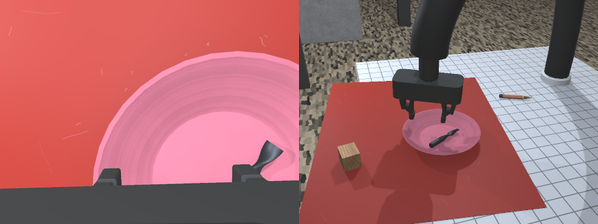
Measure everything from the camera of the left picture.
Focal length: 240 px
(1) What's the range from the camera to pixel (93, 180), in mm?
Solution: Depth: 147 mm.
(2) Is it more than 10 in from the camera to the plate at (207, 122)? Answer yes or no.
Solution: No
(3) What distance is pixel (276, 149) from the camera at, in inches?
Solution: Its depth is about 6.0 in.
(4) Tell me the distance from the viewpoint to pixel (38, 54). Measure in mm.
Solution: 161 mm, roughly.
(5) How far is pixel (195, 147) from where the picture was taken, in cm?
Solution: Depth: 16.2 cm.
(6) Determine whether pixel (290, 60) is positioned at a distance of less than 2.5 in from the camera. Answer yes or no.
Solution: No
